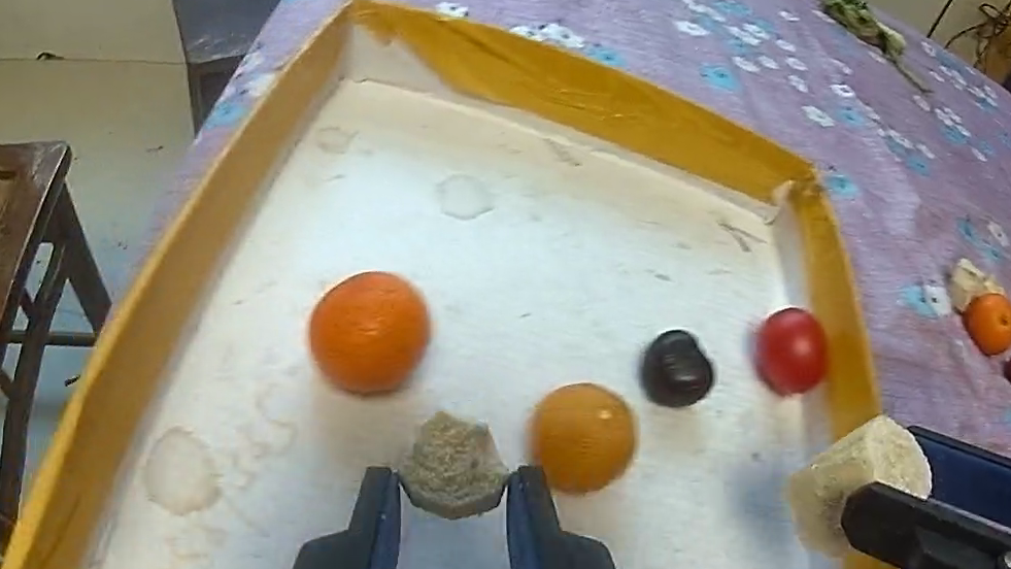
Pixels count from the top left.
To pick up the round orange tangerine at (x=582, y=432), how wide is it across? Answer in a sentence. The width across the round orange tangerine at (x=582, y=432) works out to 3.0 cm.
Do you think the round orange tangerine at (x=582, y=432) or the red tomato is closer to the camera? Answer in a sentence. Out of the round orange tangerine at (x=582, y=432) and the red tomato, closest to the camera is the round orange tangerine.
